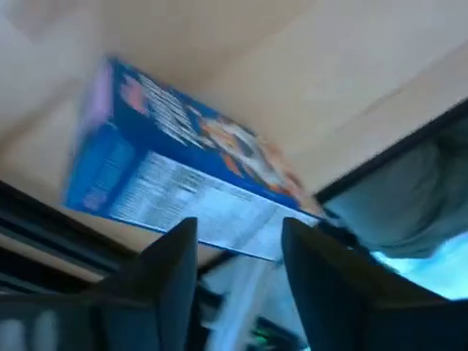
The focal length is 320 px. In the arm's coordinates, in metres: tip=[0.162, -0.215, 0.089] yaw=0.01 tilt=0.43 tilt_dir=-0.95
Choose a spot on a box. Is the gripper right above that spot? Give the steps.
Box: at (184, 167)
Spot straight below the gripper: (220, 177)
Error right in the image ≈ -0.015 m
Error up in the image ≈ 0.011 m
Image right, in the arm's axes = (cos(yaw), sin(yaw)) = (cos(0.01), sin(0.01)) = (1.000, 0.010)
Image up, in the arm's axes = (-sin(yaw), cos(yaw)) = (-0.010, 1.000)
Move = error right * image right + error up * image up = -0.015 * (1.000, 0.010) + 0.011 * (-0.010, 1.000) = (-0.015, 0.011) m
Goal = tip + move = (0.162, -0.215) + (-0.015, 0.011) = (0.147, -0.204) m
Distance to move = sqrt((-0.015)^2 + 0.011^2) = 0.019 m
Lined up (within 0.02 m)? 0.019 < 0.02, so yes
